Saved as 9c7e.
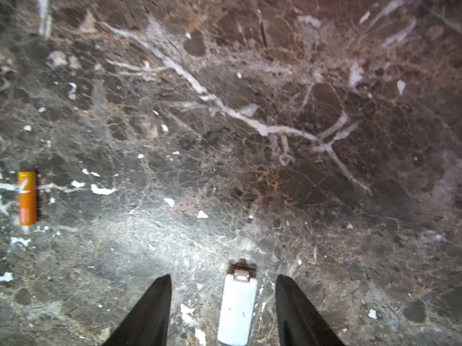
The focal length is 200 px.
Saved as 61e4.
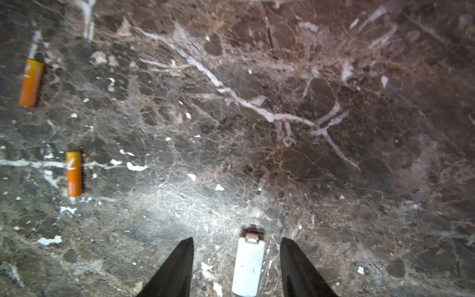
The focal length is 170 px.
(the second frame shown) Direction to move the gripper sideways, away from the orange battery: right.
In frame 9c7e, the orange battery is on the left.
